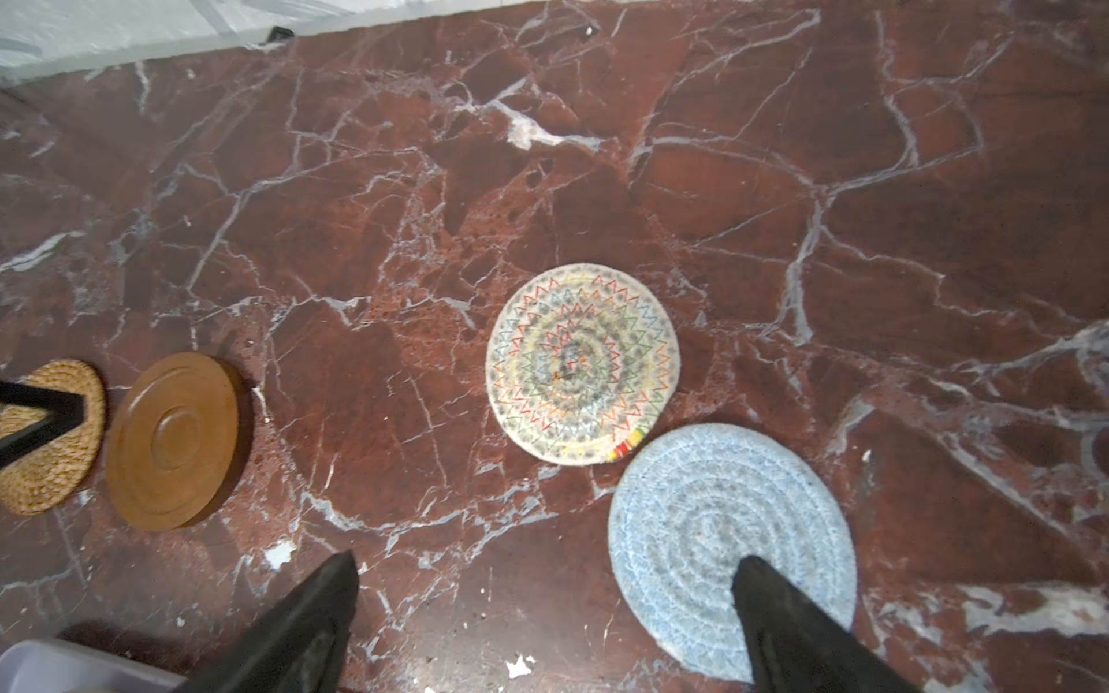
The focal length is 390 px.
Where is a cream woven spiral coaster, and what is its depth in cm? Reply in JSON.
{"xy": [581, 363], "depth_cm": 21.7}
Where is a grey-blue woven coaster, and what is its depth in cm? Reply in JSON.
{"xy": [728, 541], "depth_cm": 18.4}
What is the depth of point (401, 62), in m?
0.30
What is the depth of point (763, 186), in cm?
22.0
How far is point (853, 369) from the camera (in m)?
0.19
